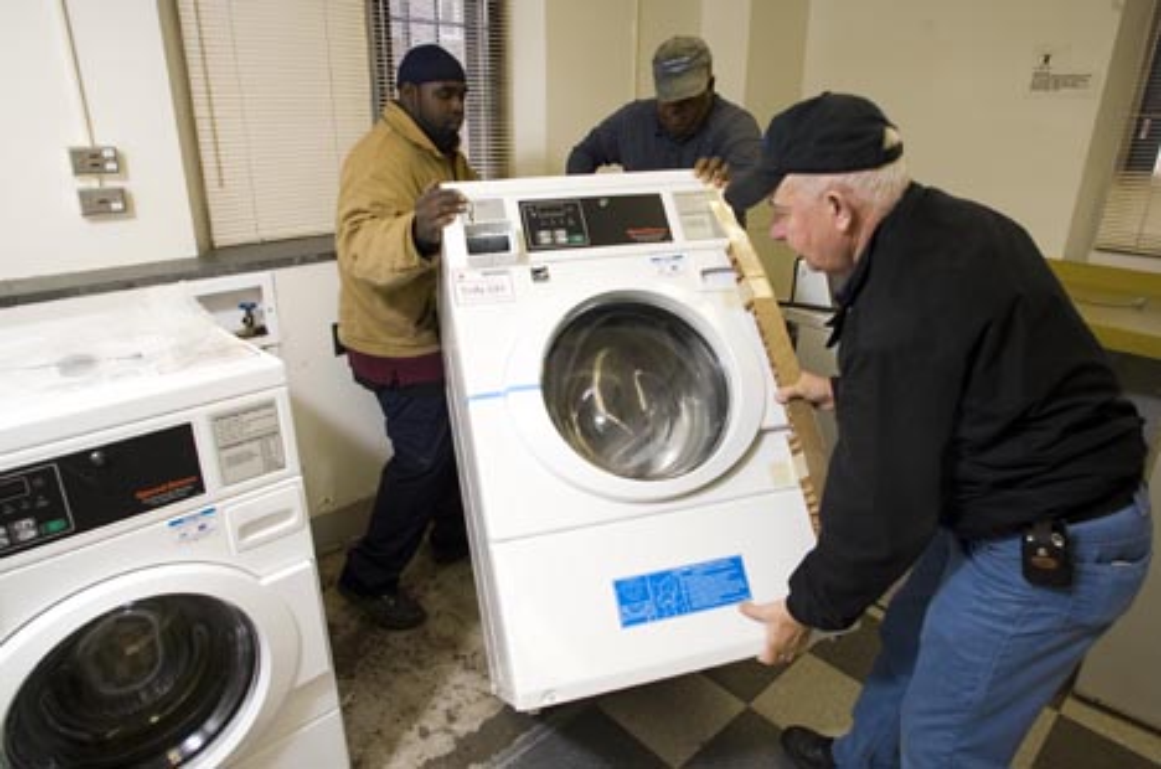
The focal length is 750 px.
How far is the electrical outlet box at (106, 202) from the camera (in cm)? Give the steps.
Opposite edges: (79, 203), (129, 199)
Real size ≈ 11.8 cm
Size in pixels = √((129 − 79)² + (203 − 199)²) = 50 px
Depth = focal length × real size / size in pixels = 750 × 11.8 / 50 = 177.0 cm
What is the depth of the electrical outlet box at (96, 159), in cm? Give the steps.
Opposite edges: (69, 162), (122, 160)
Real size ≈ 12.1 cm
Size in pixels = √((122 − 69)² + (162 − 160)²) = 53 px
Depth = focal length × real size / size in pixels = 750 × 12.1 / 53 = 171.2 cm
